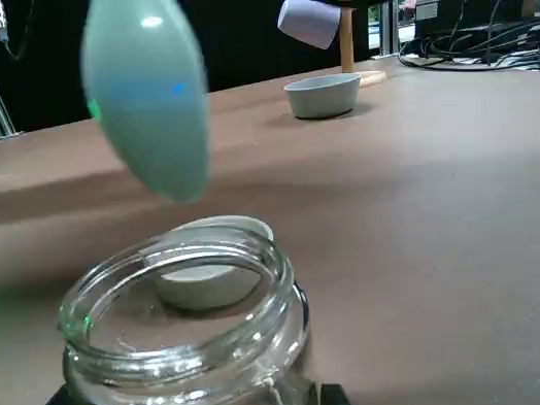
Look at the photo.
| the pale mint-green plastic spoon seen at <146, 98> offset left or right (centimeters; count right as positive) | -3 |
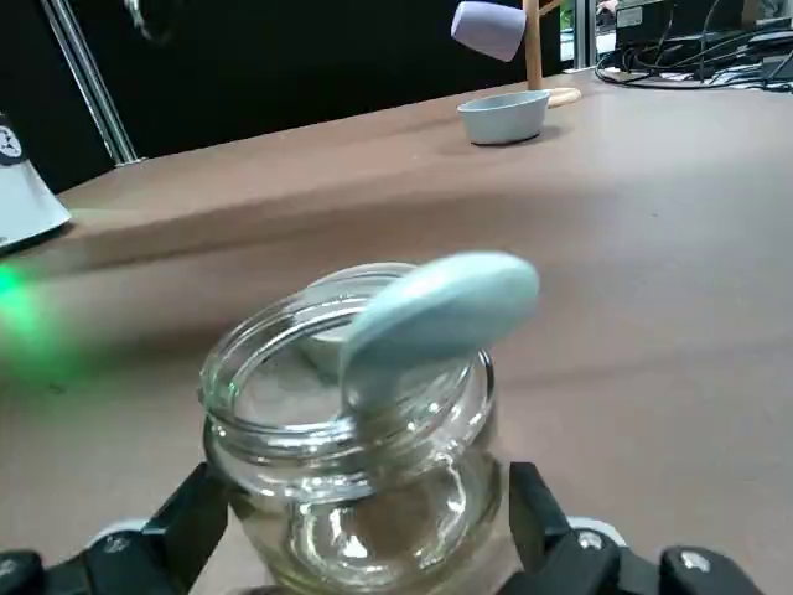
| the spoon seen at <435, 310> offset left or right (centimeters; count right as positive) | +2 |
